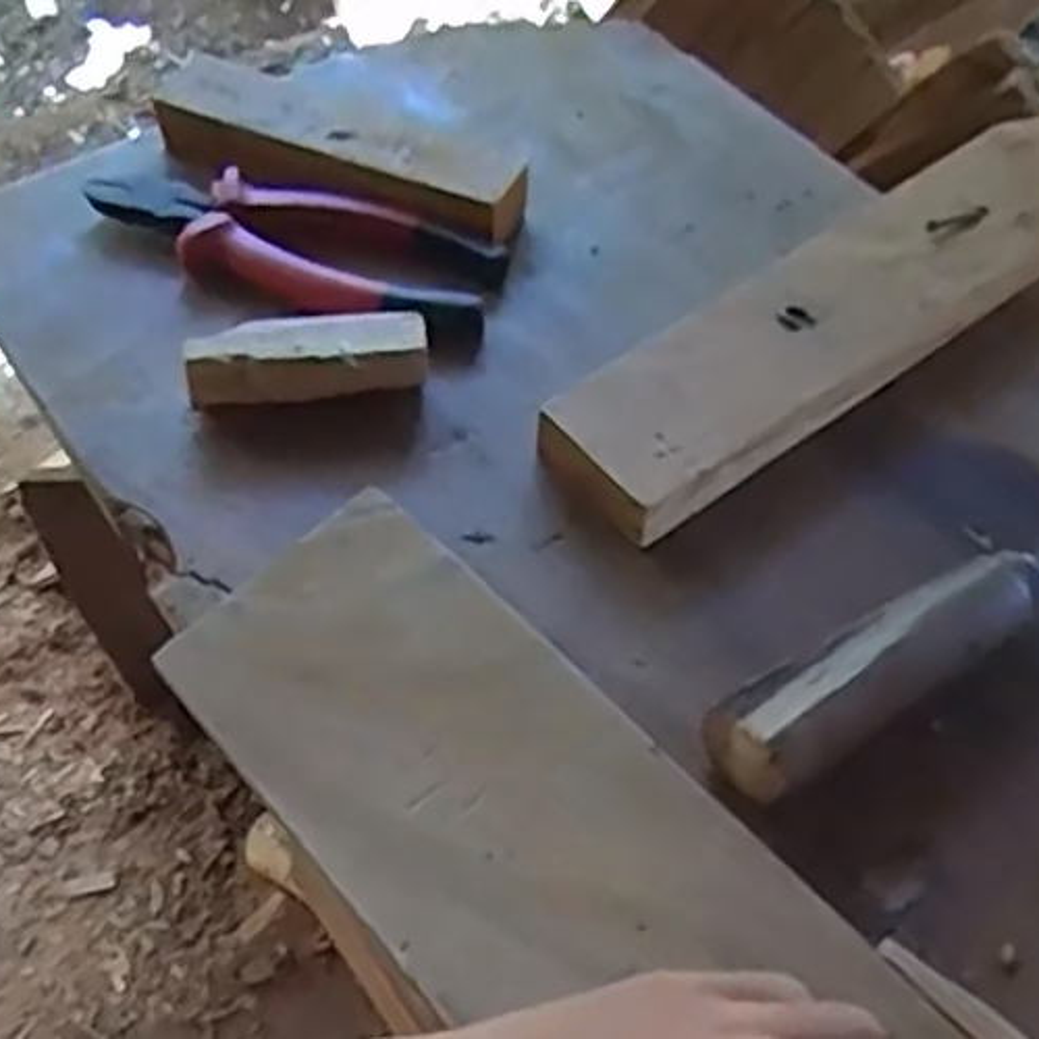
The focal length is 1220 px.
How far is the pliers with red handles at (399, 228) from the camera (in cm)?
51.0
